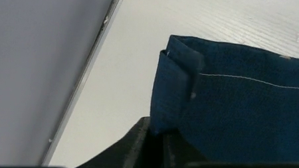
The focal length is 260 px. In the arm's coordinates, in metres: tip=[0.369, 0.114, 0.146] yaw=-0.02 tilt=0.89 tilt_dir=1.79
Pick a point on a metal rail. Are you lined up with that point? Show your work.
Metal rail: at (109, 23)
Where the gripper would land if lowered straight down: (195, 106)
Error right in the picture ≈ -0.101 m
Error up in the picture ≈ 0.094 m
Picture right, in the arm's axes = (cos(yaw), sin(yaw)) = (cos(-0.02), sin(-0.02)) = (1.000, -0.020)
Picture up, in the arm's axes = (-sin(yaw), cos(yaw)) = (0.020, 1.000)
Move = error right × picture right + error up × picture up = -0.101 × (1.000, -0.020) + 0.094 × (0.020, 1.000) = (-0.099, 0.096) m
Goal = tip + move = (0.369, 0.114) + (-0.099, 0.096) = (0.270, 0.210) m
Length of the move = √((-0.099)² + 0.096²) = 0.138 m
Lined up (within 0.02 m)? 0.138 ≥ 0.02, so no
